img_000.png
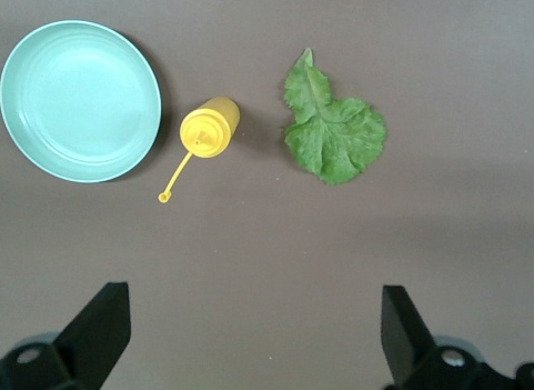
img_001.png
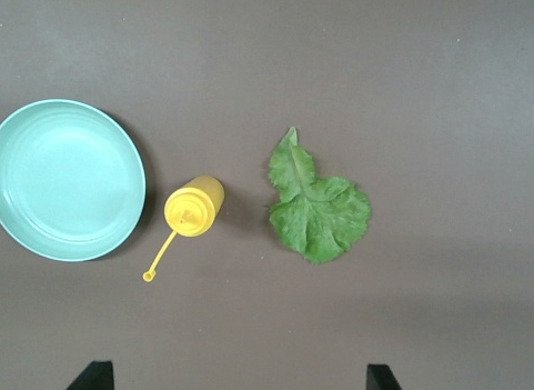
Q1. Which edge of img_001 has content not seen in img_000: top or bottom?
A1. top

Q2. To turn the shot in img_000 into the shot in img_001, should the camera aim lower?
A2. no

